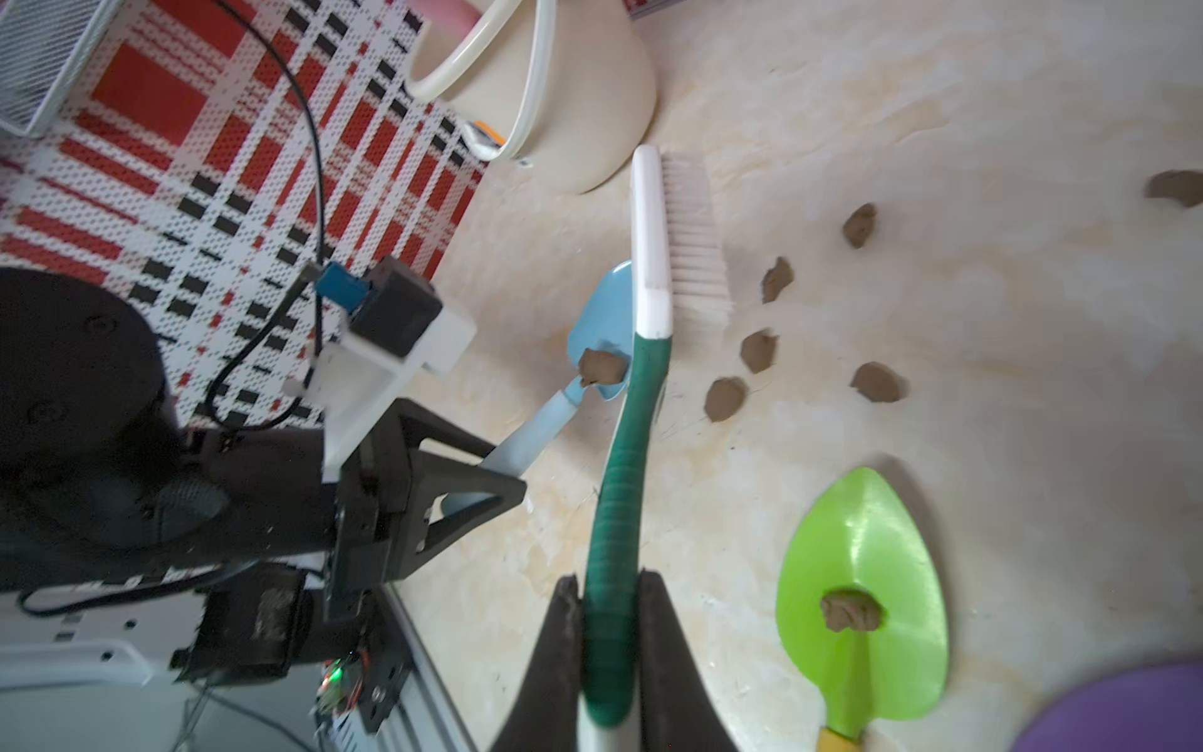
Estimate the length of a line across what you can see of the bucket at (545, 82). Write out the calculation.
True span ≈ 23.2 cm
Opposite edges: (413, 96), (655, 96)
Span in pixels = 655 - 413 = 242 px
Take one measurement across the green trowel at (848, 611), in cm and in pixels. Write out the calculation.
True span ≈ 7.8 cm
Opposite edges: (780, 635), (938, 581)
Span in pixels = sqrt((938 - 780)^2 + (635 - 581)^2) = 167 px
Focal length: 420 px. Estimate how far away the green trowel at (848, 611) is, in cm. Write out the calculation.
Distance from the camera = focal length * true span / span in pixels = 420 * 7.8 / 167 = 19.6 cm
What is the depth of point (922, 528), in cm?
20.6
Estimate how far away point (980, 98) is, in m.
0.26
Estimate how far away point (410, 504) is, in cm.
20.4
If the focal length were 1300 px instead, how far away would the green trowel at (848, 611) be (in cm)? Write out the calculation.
Distance from the camera = focal length * true span / span in pixels = 1300 * 7.8 / 167 = 60.7 cm
